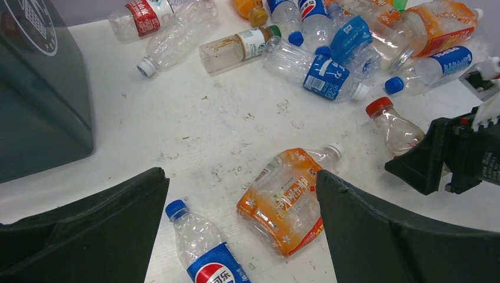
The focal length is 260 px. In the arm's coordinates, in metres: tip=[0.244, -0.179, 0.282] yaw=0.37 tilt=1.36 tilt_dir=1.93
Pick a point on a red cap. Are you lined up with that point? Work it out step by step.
Red cap: at (382, 102)
Spot straight below the gripper: (234, 236)
Offset right in the picture ≈ 0.234 m
Offset up in the picture ≈ 0.201 m
Picture right, in the arm's axes = (cos(yaw), sin(yaw)) = (cos(0.37), sin(0.37)) = (0.932, 0.362)
Picture up, in the arm's axes = (-sin(yaw), cos(yaw)) = (-0.362, 0.932)
Move = offset right * picture right + offset up * picture up = 0.234 * (0.932, 0.362) + 0.201 * (-0.362, 0.932) = (0.145, 0.272) m
Target = tip + move = (0.244, -0.179) + (0.145, 0.272) = (0.389, 0.093) m
Distance to move = sqrt(0.145^2 + 0.272^2) = 0.308 m
Lined up (within 0.02 m)? 0.308 >= 0.02, so no
